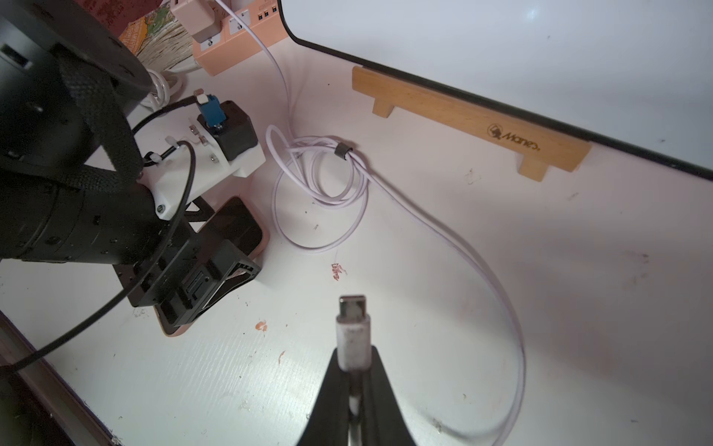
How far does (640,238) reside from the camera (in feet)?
0.623

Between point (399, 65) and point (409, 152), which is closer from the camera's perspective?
point (399, 65)

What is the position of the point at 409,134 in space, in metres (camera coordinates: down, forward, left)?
(-0.084, 0.268, -0.061)

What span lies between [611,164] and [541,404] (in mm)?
187

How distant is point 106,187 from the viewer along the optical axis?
0.501ft

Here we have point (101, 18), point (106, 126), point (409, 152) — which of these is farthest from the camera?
point (101, 18)

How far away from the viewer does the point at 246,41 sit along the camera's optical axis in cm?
35.6

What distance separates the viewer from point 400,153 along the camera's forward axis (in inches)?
10.40

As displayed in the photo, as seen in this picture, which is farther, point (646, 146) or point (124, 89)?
point (646, 146)

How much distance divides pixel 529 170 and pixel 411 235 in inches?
4.47

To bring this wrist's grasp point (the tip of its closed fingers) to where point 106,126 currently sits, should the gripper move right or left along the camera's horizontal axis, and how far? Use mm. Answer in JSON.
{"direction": "left", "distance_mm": 119}

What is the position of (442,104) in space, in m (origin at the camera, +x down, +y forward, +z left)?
(-0.086, 0.201, -0.073)

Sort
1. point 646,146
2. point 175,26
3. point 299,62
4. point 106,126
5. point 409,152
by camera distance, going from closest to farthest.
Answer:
point 106,126
point 646,146
point 409,152
point 299,62
point 175,26

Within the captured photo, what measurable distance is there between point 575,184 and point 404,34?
0.185m

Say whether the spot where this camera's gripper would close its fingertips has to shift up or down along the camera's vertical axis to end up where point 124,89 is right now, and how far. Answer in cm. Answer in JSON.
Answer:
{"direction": "up", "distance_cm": 10.9}

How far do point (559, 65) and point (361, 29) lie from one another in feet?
0.505

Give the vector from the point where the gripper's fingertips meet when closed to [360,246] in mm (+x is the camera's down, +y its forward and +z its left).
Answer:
(-25, 152, -8)

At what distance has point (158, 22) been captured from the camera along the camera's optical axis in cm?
42.4

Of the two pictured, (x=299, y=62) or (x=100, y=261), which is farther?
(x=299, y=62)

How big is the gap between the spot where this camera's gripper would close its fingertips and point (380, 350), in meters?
0.136

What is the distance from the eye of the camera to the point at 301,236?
10.53 inches

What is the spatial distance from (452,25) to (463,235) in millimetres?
153

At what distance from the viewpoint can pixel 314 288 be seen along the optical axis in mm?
248

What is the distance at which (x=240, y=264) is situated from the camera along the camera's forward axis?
0.226 m

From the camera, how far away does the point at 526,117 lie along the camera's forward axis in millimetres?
183

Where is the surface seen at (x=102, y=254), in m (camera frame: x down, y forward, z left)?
(0.022, 0.164, 0.164)

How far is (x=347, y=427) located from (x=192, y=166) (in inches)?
7.42
